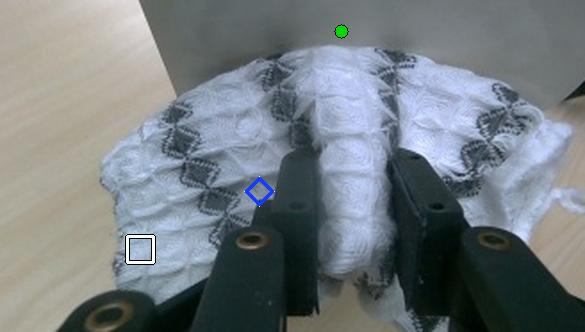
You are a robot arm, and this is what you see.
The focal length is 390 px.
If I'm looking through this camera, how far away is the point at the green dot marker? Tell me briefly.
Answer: About 11.4 centimeters from the camera.
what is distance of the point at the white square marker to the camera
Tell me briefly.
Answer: Estimated at 10.1 centimeters.
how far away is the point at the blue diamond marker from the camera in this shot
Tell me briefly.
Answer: I'd estimate 10.6 centimeters.
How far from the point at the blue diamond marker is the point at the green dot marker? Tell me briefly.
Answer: I'd say 5.4 centimeters.
